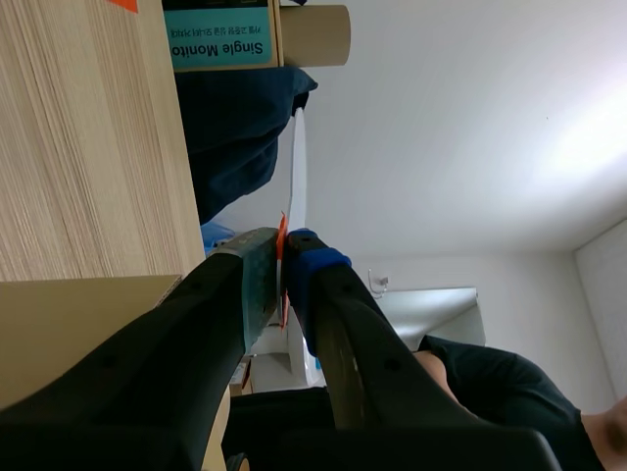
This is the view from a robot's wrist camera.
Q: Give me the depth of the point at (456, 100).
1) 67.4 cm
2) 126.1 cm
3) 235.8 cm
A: 2)
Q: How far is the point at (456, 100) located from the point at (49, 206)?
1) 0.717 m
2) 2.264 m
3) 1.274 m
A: 3)
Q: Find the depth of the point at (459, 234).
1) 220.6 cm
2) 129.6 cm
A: 1)
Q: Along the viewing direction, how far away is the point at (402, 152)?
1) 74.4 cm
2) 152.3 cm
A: 2)
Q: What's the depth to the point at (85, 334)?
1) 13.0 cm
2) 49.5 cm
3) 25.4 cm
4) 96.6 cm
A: 1)
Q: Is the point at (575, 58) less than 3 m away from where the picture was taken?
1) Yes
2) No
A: 1)
